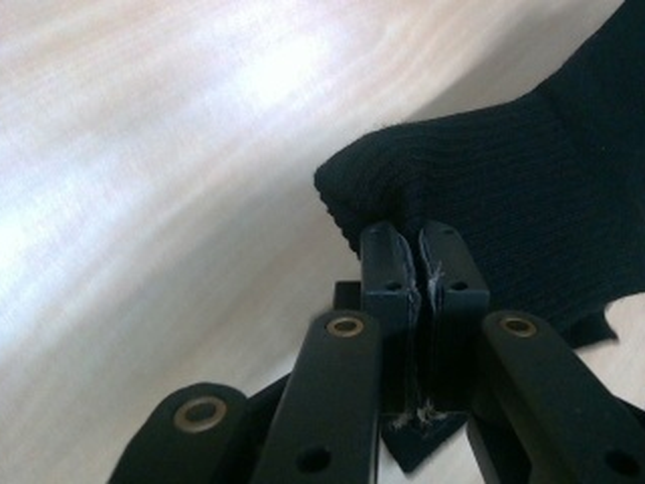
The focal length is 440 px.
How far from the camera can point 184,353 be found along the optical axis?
0.165m

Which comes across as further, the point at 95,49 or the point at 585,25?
the point at 585,25

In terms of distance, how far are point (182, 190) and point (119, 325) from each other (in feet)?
0.179

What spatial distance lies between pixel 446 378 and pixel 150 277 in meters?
0.125

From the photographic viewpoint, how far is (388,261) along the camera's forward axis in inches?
3.24

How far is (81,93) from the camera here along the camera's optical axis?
0.176m

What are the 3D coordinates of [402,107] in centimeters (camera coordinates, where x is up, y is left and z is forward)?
(6.5, -3.9, 20.8)

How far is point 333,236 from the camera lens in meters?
0.187

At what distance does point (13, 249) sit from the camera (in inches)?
6.30

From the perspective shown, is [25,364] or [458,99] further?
[458,99]

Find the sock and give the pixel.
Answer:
[521,202]

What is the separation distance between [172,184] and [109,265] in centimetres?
3.7

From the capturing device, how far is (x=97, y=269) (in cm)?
16.5

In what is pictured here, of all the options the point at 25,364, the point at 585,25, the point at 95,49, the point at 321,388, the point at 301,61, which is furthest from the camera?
the point at 585,25

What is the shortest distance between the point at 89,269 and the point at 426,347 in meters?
0.133

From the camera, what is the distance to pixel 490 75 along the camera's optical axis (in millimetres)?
226

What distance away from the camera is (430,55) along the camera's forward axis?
219mm

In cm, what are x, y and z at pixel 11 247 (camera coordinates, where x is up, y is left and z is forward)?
(-0.2, 10.6, 16.0)
